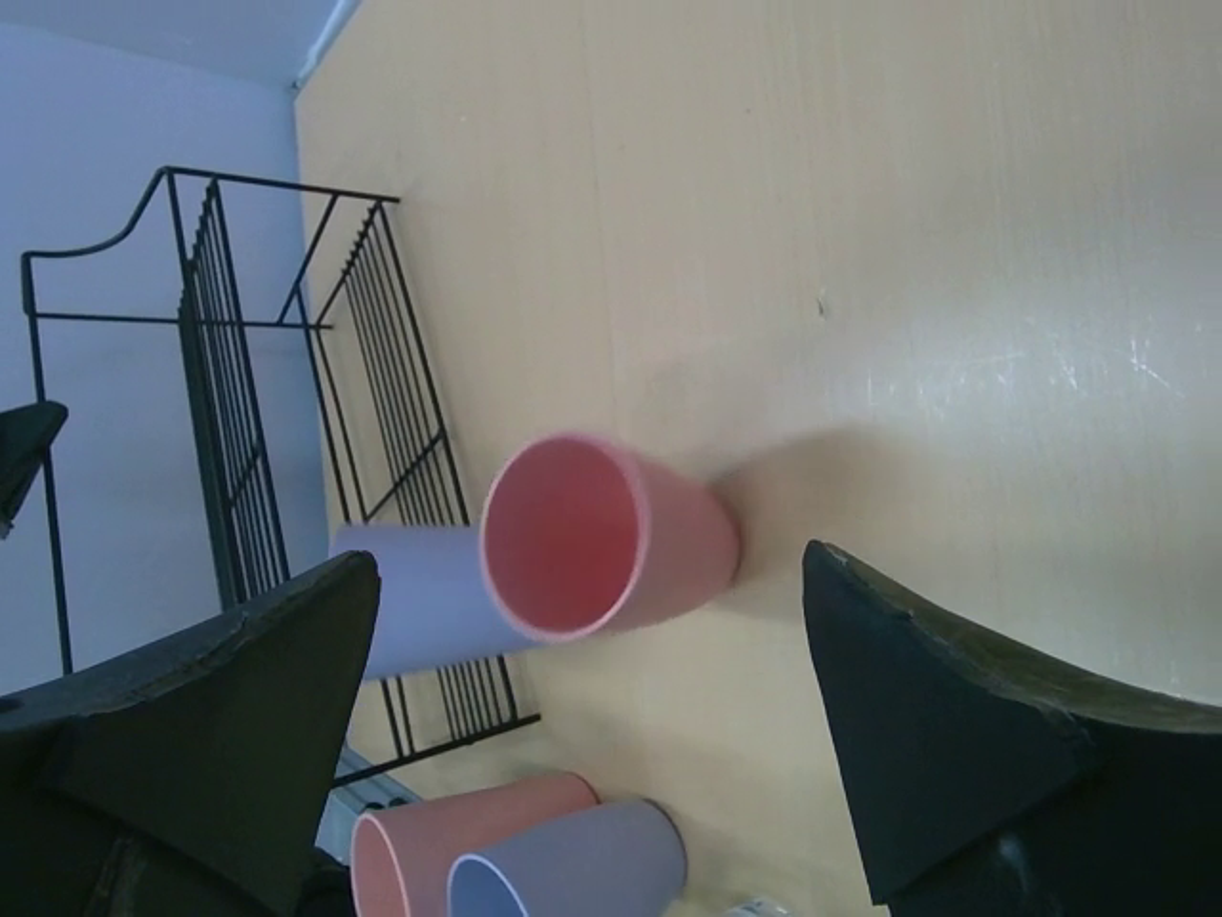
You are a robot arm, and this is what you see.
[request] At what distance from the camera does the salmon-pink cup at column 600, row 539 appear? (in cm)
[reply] 35.0 cm
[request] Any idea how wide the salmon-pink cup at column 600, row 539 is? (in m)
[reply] 0.110 m
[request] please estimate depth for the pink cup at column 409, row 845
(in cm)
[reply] 38.5 cm
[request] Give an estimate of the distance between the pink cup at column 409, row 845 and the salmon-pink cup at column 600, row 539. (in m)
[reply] 0.192 m
